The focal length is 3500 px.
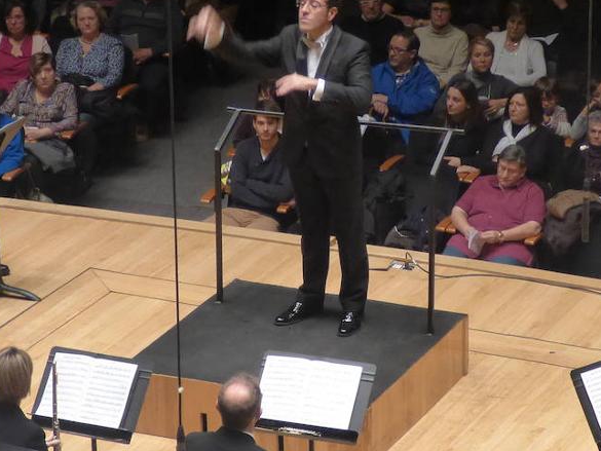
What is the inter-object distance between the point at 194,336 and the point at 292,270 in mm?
2175

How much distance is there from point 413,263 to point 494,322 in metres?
0.86

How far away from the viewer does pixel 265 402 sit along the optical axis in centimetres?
1123

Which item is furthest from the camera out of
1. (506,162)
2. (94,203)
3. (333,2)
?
(94,203)

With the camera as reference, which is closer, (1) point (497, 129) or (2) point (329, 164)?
(2) point (329, 164)

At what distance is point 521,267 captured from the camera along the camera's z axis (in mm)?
16091

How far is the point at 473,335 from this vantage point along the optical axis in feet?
49.4

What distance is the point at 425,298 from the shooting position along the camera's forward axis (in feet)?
50.7

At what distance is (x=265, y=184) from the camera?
55.6 ft

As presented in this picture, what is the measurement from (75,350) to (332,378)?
83 cm

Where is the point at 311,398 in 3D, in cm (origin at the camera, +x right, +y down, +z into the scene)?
(4, 55, 1122)

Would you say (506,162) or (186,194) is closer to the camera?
(506,162)

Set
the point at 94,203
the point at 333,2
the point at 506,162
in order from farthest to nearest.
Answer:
the point at 94,203 > the point at 506,162 > the point at 333,2

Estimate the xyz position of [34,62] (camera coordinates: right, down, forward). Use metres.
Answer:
(-1.37, -0.84, 18.06)

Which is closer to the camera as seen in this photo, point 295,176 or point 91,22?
point 295,176

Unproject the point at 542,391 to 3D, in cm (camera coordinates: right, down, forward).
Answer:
(97, 67, 1401)

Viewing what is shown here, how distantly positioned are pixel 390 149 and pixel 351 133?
479 centimetres

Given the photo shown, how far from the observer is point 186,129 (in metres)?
20.2

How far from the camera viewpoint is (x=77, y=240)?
16915 millimetres

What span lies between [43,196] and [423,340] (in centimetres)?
510

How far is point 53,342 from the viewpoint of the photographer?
14768mm

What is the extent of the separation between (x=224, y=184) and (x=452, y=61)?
1646 mm

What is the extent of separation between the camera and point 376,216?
55.3ft
